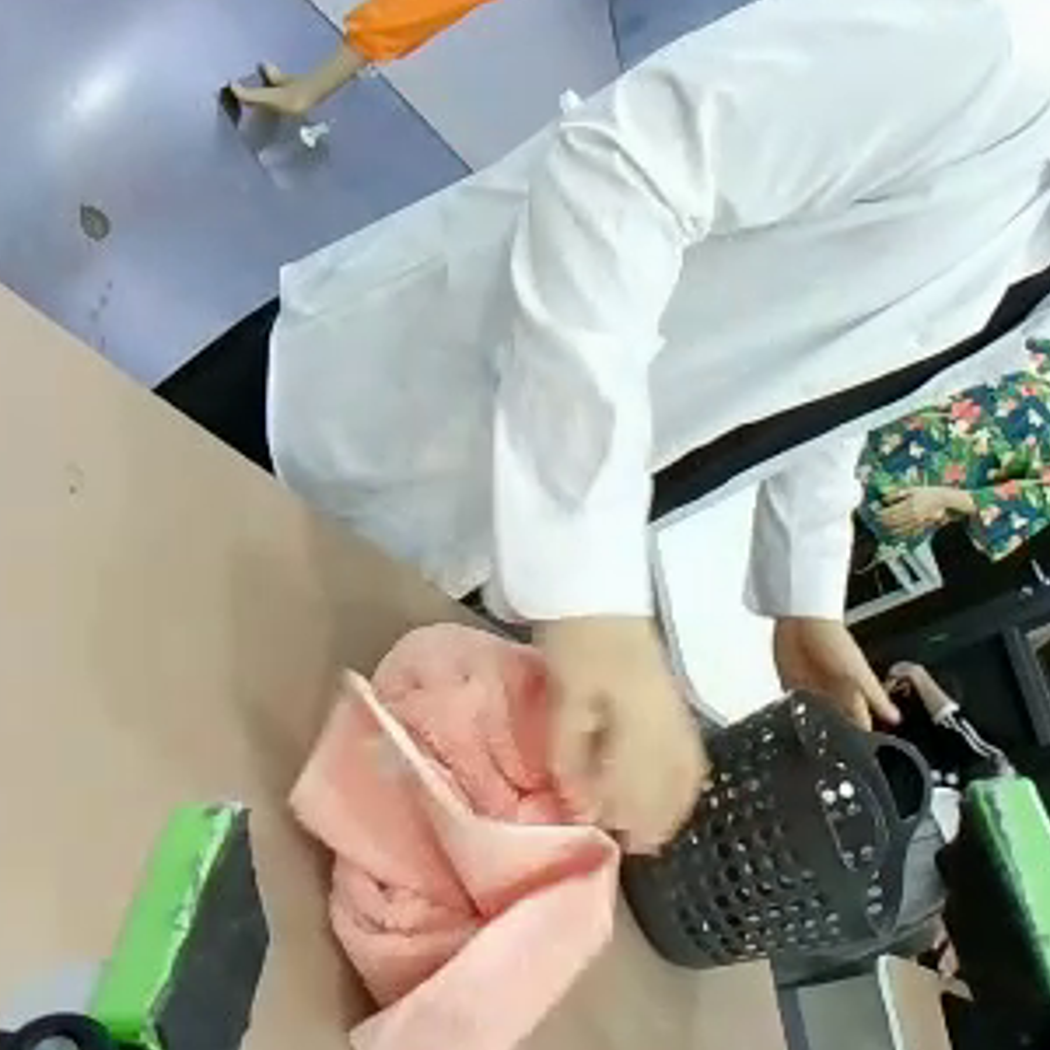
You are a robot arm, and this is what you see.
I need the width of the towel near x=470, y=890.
17.0 centimeters
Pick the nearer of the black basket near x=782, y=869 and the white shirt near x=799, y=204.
the white shirt
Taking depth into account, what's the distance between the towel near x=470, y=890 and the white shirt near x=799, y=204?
48.4 centimeters
